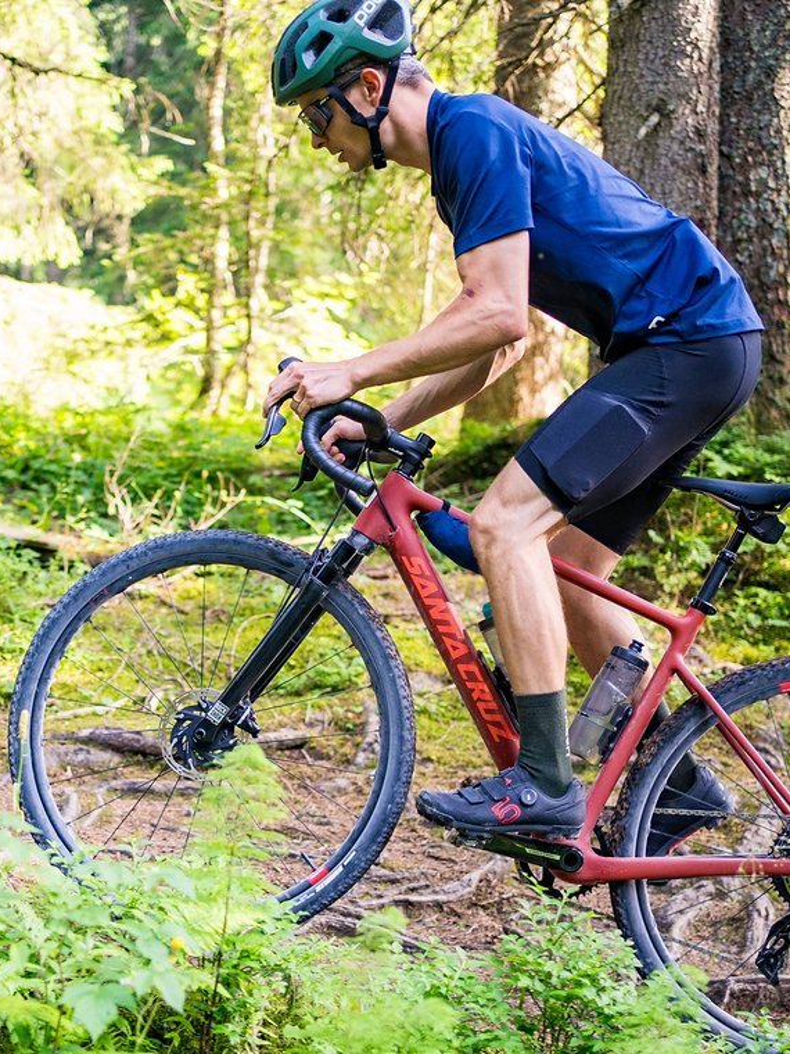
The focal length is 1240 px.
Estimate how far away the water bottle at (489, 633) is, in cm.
344.9
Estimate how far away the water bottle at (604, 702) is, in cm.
333.6
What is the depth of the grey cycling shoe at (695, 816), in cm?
338.1
